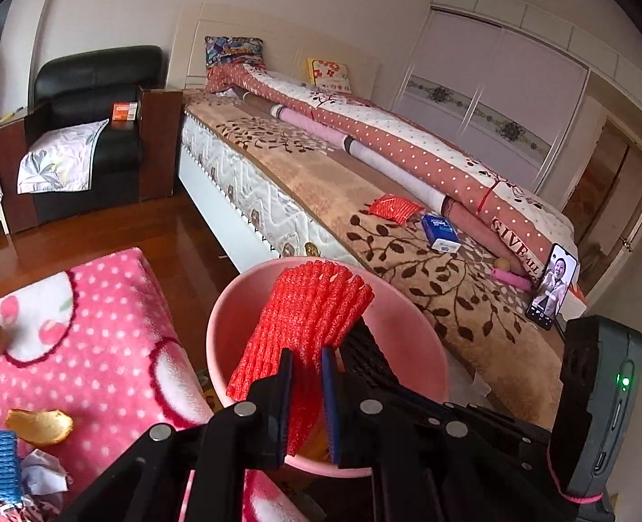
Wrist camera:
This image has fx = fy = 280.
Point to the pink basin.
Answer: x=405, y=337
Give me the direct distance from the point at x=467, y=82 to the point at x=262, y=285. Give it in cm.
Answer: roughly 286 cm
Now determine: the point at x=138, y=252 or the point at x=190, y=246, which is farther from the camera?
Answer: the point at x=190, y=246
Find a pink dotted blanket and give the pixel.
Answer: x=108, y=323
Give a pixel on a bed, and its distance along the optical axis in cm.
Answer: x=401, y=251, 43 cm
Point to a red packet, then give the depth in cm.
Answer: x=394, y=207, 48 cm
